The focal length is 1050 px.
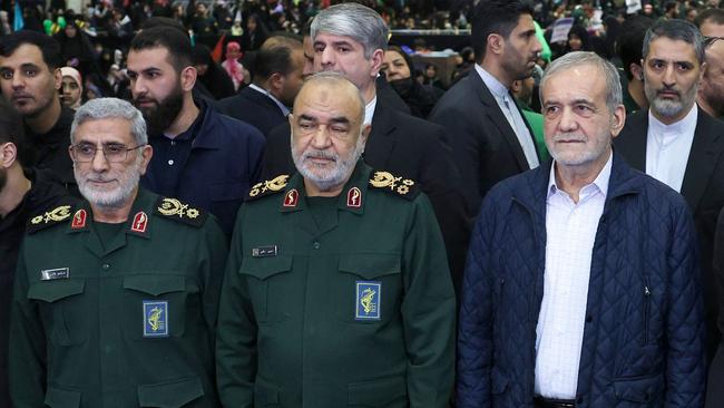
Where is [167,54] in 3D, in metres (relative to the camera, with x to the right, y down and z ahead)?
(-0.89, -0.69, 4.79)

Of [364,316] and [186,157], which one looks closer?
[364,316]

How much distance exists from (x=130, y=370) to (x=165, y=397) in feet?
0.51

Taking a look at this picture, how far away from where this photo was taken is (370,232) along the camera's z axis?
3639 mm

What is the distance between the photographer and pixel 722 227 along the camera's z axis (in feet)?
11.3

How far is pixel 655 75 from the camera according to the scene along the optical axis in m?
4.78

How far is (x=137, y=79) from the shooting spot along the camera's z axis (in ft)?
15.7

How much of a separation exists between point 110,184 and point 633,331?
1904 millimetres

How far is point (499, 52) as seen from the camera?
5262mm

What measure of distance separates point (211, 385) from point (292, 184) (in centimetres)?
80

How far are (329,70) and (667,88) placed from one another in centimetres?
154

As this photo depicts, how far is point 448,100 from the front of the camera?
4.96 meters

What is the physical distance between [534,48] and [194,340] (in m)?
2.51

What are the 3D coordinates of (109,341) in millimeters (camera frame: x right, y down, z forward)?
(-893, 487, 3705)

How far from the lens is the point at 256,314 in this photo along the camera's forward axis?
365cm

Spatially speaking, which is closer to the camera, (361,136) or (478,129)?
(361,136)

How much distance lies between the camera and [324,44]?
175 inches

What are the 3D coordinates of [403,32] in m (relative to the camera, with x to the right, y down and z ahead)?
(1.09, -4.44, 27.19)

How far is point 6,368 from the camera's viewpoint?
396 centimetres

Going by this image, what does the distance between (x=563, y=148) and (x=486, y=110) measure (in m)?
1.31
